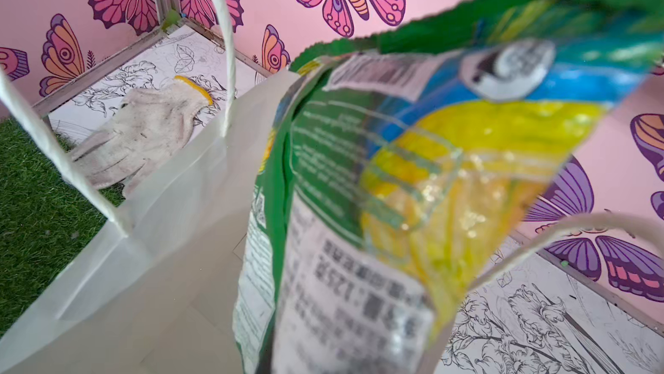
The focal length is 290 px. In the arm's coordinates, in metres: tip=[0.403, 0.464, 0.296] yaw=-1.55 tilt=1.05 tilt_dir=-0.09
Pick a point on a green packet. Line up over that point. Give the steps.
Green packet: pixel (433, 119)
Going straight down, the gripper lands at: (252, 351)
Gap right in the image ≈ 0.010 m
Gap up in the image ≈ 0.023 m
Image right, in the arm's axes = (cos(yaw), sin(yaw)) = (cos(-1.55), sin(-1.55)) = (0.021, -1.000)
Image up, in the arm's axes = (-sin(yaw), cos(yaw)) = (1.000, 0.021)
Move = gap right × image right + gap up × image up = 0.010 × (0.021, -1.000) + 0.023 × (1.000, 0.021) = (0.023, -0.010) m
New position = tip + move = (0.403, 0.464) + (0.023, -0.010) = (0.426, 0.454) m
Length of the move = √(0.023² + (-0.010)²) = 0.025 m
Lined up before the move (within 0.02 m)? 0.025 ≥ 0.02, so no
